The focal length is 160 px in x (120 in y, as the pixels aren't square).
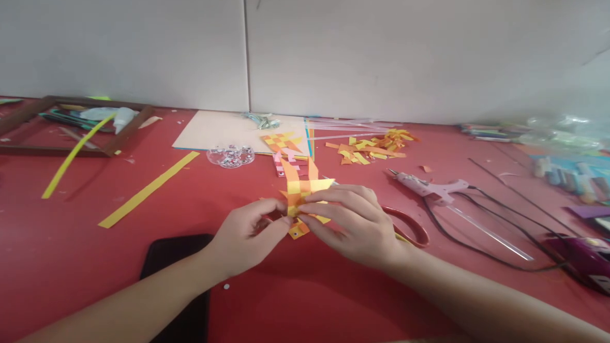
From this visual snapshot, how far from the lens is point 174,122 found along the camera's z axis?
35.5cm

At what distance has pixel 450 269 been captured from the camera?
0.20m

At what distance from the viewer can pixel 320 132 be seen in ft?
1.52

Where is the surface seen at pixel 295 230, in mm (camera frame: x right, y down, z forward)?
(-16, 118, 243)

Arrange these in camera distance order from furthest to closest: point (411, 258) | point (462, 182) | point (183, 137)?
point (462, 182), point (183, 137), point (411, 258)

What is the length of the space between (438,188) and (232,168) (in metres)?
0.40

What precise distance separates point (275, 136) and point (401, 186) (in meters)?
0.31

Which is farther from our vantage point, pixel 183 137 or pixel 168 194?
pixel 183 137

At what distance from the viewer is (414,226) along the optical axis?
0.30 metres

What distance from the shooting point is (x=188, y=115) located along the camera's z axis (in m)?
0.39

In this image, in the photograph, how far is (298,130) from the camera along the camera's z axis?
433 millimetres

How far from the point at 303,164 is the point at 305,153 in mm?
41

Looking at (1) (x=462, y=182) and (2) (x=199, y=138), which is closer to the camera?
(2) (x=199, y=138)

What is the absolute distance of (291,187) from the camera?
0.19m

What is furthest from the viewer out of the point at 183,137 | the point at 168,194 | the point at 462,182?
the point at 462,182

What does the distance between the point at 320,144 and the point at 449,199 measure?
0.28m

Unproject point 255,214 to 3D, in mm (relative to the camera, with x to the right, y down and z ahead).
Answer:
(-54, 62, 168)

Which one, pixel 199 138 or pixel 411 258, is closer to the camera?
pixel 411 258

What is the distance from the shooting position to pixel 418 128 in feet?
1.93

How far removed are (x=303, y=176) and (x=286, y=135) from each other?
0.524ft

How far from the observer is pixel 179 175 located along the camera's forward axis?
0.27 metres

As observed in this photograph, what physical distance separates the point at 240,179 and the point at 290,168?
140 millimetres

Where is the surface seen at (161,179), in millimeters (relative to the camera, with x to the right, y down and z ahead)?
(-253, 19, 248)
